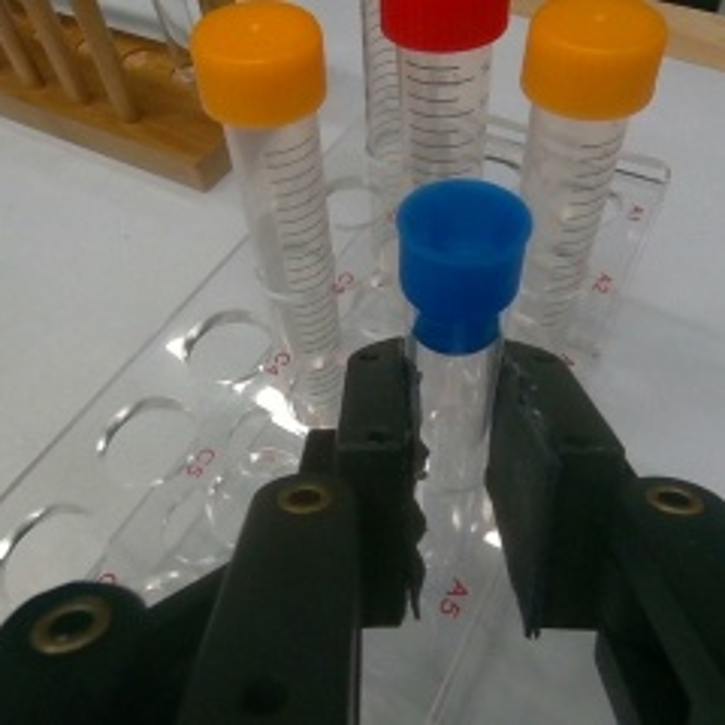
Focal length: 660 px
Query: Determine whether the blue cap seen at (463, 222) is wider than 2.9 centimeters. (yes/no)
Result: No
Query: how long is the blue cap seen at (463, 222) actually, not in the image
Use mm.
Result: I'd guess 18 millimeters.
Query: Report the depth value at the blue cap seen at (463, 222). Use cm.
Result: Estimated at 7 centimeters.
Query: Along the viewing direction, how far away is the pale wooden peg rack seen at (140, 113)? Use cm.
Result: It's about 27 centimeters away.
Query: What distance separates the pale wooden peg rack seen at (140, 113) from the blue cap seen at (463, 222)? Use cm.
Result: It comes to 25 centimeters.
